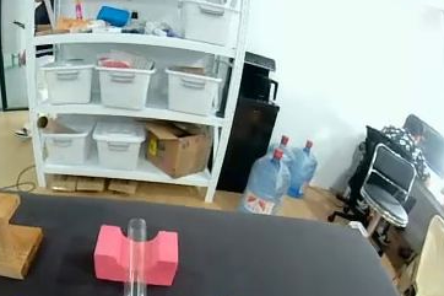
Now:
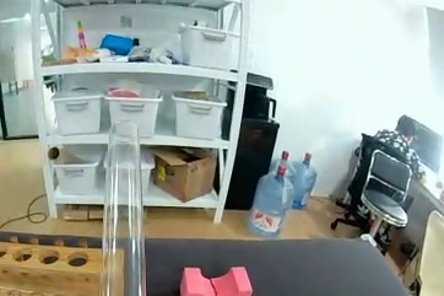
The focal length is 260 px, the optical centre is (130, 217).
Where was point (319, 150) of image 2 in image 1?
[322, 140]
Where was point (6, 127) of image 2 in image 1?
[6, 98]
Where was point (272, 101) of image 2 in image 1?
[274, 83]
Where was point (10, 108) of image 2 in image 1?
[11, 80]
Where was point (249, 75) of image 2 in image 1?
[249, 54]
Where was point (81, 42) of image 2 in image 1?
[78, 13]
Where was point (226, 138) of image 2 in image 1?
[221, 115]
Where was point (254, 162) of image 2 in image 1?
[251, 144]
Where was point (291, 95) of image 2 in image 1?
[295, 79]
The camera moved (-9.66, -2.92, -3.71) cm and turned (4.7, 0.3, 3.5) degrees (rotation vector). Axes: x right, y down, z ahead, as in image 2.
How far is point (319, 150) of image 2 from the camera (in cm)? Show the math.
Match in image 1: (322, 140)
Lens distortion: too large to triangulate
Depth ≈ 182.9 cm
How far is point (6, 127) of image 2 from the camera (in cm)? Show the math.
Match in image 1: (6, 98)
Lens distortion: too large to triangulate
Depth ≈ 326.6 cm
